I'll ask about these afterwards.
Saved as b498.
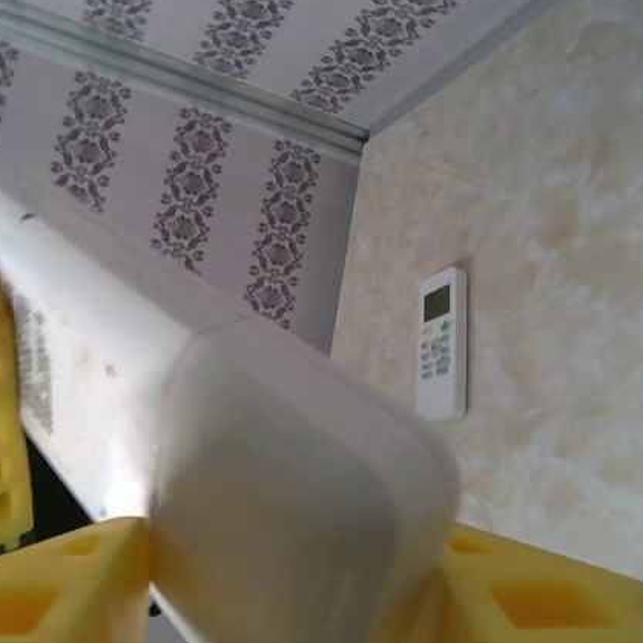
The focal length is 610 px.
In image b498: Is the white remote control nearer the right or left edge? Right
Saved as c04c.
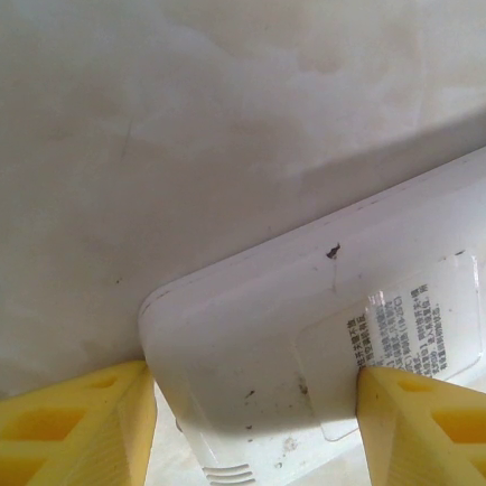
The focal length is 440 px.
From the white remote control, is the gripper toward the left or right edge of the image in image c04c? Left
